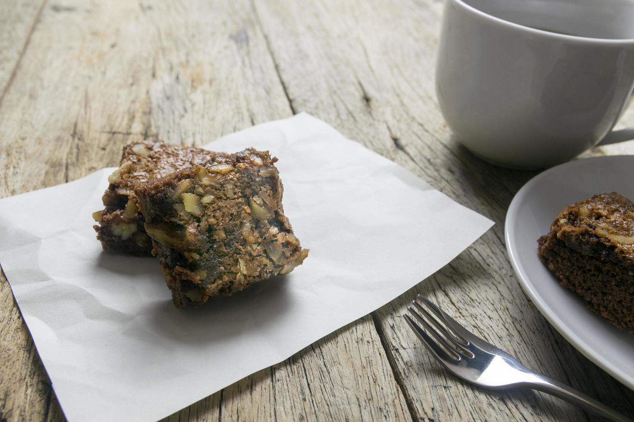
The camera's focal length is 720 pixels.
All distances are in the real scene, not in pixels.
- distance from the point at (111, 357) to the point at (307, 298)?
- My estimate is 81 millimeters.
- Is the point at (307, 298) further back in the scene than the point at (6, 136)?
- no
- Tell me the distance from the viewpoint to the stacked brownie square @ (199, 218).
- It's roughly 286 millimeters from the lens.
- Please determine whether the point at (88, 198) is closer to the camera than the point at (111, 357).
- no
